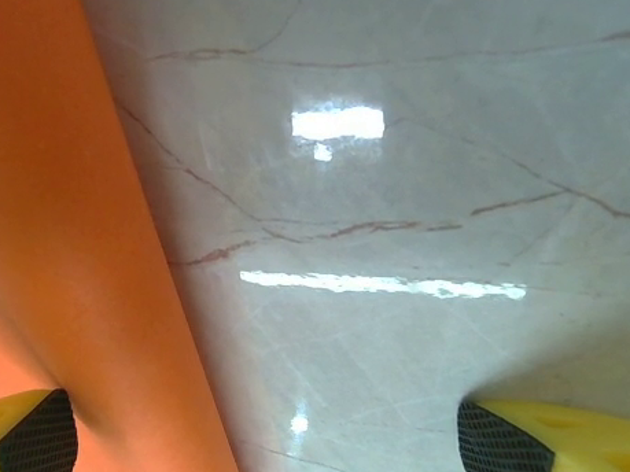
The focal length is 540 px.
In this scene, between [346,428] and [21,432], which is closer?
[21,432]

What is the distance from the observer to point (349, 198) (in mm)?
67

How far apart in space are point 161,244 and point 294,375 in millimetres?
34

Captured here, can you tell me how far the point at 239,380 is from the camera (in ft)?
0.334

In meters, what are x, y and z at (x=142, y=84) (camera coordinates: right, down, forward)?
(-0.020, -0.018, 0.061)

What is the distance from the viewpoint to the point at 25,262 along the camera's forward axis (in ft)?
0.240

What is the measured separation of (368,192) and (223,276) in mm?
29

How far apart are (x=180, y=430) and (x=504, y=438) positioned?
57mm

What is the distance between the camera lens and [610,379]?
0.080m

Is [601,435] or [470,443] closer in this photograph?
[601,435]

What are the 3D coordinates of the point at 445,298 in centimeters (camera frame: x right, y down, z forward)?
(1.7, 0.8, 7.5)

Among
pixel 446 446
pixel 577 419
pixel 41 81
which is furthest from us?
pixel 446 446

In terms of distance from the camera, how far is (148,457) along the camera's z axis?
10.7cm

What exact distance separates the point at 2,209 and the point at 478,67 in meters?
0.061

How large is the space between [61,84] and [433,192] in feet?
0.146

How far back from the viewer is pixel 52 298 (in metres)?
0.076

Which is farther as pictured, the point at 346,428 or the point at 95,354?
the point at 346,428

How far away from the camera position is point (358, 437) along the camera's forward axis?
10.7 cm

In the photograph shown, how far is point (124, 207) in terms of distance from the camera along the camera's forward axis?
0.230 ft

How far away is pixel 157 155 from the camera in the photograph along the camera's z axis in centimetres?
6.8

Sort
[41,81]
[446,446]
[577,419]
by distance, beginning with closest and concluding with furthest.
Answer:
[41,81]
[577,419]
[446,446]

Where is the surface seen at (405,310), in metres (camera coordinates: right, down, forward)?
(0.013, 0.011, 0.079)

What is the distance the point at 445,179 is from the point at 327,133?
1.4cm
